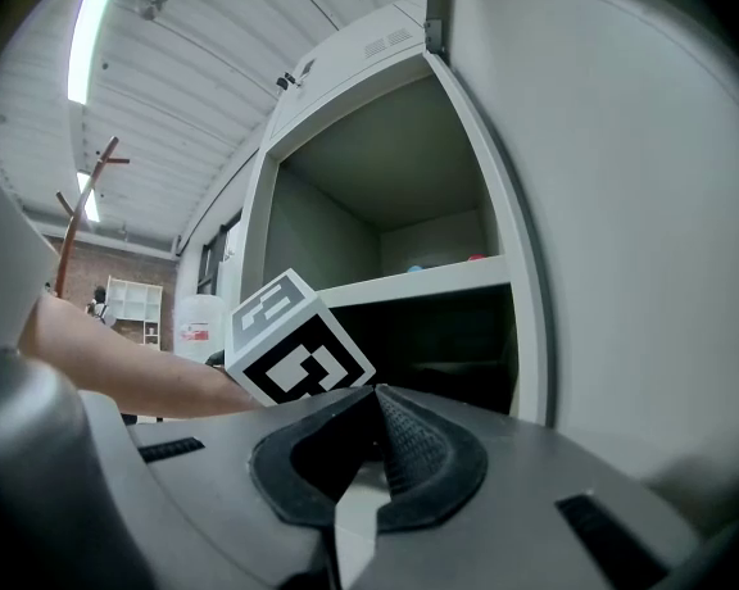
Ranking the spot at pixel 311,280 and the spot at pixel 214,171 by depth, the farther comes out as the spot at pixel 214,171.
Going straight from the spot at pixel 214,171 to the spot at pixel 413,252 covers 103.5 in.
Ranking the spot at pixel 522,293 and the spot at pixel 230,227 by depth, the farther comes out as the spot at pixel 230,227.
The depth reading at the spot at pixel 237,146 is 58.3 in.
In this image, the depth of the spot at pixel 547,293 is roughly 2.7 in.
